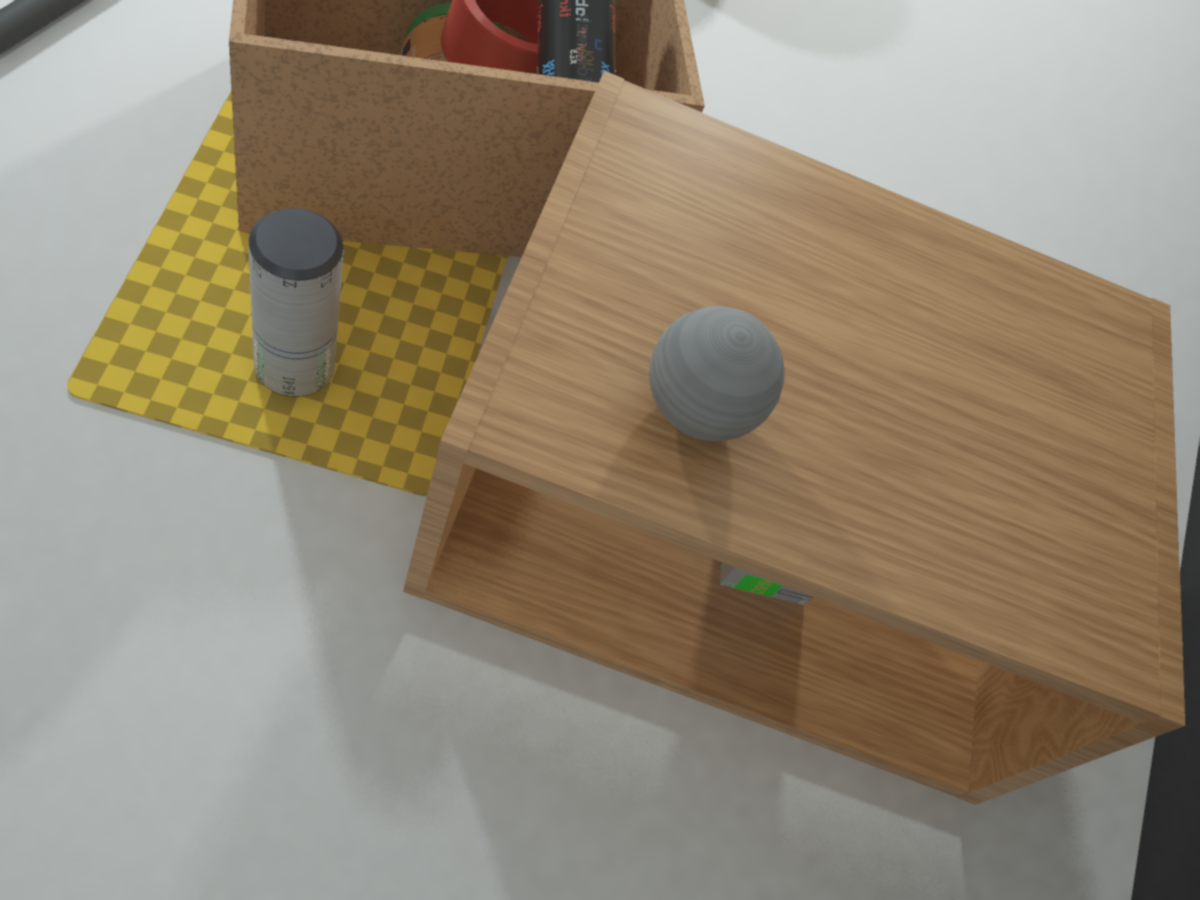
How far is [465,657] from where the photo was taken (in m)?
0.66

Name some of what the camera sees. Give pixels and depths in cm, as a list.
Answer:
- ball (716, 373): 49.2 cm

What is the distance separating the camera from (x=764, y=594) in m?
0.71

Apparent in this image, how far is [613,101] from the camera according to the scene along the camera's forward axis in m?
0.65

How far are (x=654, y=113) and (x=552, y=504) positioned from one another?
10.22 inches

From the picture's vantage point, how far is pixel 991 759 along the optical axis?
0.67 meters

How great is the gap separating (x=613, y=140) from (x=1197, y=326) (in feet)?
2.16

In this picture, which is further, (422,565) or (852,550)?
(422,565)

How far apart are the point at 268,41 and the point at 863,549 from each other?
45.4 cm

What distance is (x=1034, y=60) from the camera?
1.14 m

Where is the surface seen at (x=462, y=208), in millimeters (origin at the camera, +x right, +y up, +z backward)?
(-100, 175, -767)

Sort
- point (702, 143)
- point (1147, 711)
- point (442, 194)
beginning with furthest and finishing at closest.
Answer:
point (442, 194) > point (702, 143) > point (1147, 711)

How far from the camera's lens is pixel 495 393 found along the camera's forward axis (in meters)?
0.53

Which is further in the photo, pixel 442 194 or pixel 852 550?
pixel 442 194

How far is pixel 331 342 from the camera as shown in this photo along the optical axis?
0.68m

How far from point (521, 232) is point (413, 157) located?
0.356 ft

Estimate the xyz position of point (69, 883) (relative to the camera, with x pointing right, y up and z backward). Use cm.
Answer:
(-27.3, -22.3, -54.4)

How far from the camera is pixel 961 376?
61.3cm
